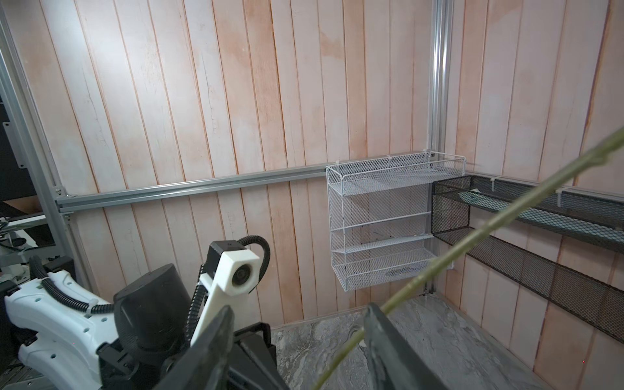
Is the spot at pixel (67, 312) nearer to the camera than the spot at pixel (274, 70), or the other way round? the spot at pixel (67, 312)
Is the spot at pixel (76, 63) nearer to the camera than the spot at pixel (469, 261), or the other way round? the spot at pixel (76, 63)
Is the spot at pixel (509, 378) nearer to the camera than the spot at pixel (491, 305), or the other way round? the spot at pixel (509, 378)
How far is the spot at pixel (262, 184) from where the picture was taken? ~58.7 centimetres
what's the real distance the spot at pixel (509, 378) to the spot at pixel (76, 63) ~115.6 centimetres
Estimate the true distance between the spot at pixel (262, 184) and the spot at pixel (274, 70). ~27.9 centimetres
